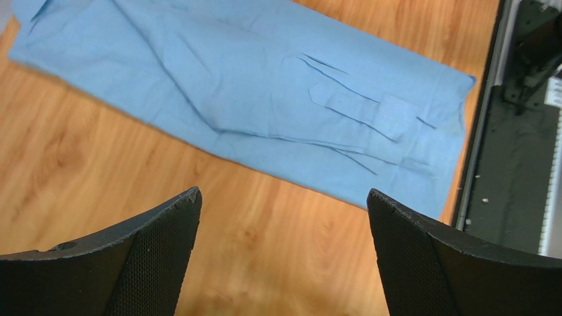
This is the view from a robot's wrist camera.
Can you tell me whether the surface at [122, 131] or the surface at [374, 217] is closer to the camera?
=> surface at [374, 217]
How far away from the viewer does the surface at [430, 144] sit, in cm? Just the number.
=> 43.3
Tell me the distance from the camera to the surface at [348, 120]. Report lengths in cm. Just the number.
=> 42.7
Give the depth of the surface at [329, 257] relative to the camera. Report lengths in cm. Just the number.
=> 39.4
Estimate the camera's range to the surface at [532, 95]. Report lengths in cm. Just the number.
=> 45.4
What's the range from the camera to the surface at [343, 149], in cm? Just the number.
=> 41.8
